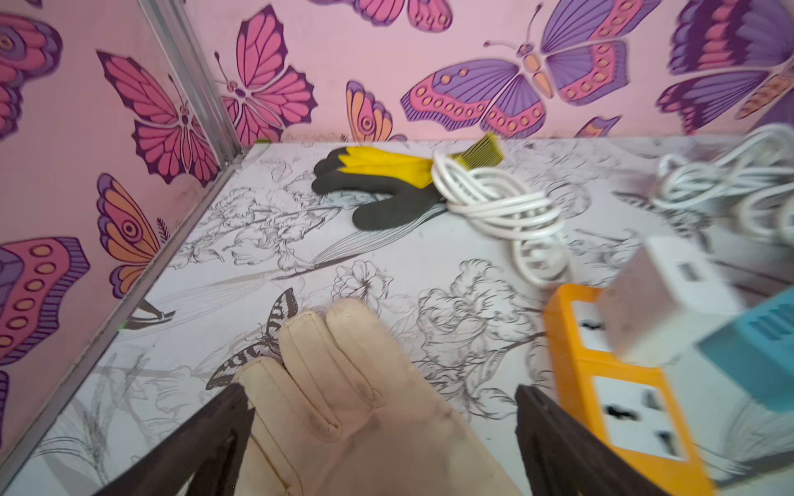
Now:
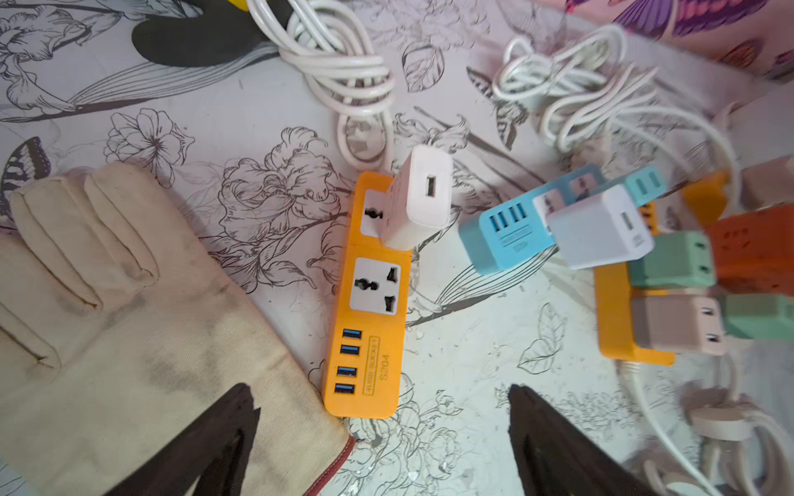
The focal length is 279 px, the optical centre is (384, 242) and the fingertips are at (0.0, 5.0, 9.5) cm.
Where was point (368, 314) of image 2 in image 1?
[642, 457]
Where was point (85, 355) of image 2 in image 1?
[330, 483]
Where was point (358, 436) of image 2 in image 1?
out of view
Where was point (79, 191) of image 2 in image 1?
[322, 322]
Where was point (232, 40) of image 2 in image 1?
[413, 207]
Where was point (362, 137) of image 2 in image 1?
[541, 257]
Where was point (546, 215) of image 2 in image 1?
out of view
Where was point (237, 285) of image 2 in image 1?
[458, 412]
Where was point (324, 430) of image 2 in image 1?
out of view
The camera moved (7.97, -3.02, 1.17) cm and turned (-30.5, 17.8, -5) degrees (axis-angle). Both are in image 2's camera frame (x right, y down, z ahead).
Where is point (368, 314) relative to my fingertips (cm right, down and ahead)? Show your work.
Match in image 1: (642, 457)
Lens distortion: small
Without the rotation = (642, 457) rotated by (30.5, -17.8, 5) degrees = (475, 271)
Disparity in x = 475 - 368 = 107 px
Pixels from centre = 475 - 384 = 91 px
Depth = (focal length · move right - pixels from centre · move ahead) / disparity = (279 · 7.97 - 91 · 1.17) / 107 = (2223.63 - 106.47) / 107 = 2117.16 / 107 = 19.8 cm
Right of the camera ≈ -1.2 cm
Down from the camera ≈ 4.8 cm
Offset = (right, down, depth) - fingertips = (-1.2, 4.8, 19.8) - (0.0, 5.0, 9.5) = (-1.2, -0.2, 10.3) cm
Between the fingers? no
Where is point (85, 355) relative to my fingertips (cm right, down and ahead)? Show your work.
Match in image 1: (330, 483)
Lens distortion: small
Without the rotation = (330, 483) rotated by (30.5, -17.8, 5) degrees = (243, 297)
Disparity in x = 243 - 85 = 158 px
Pixels from centre = 243 - 384 = -141 px
Depth = (focal length · move right - pixels from centre · move ahead) / disparity = (279 · 7.97 - (-141) · 1.17) / 158 = (2223.63 - (-164.97)) / 158 = 2388.6 / 158 = 15.1 cm
Right of the camera ≈ -16.2 cm
Down from the camera ≈ 5.8 cm
Offset = (right, down, depth) - fingertips = (-16.2, 5.8, 15.1) - (0.0, 5.0, 9.5) = (-16.2, 0.8, 5.6) cm
Between the fingers? no
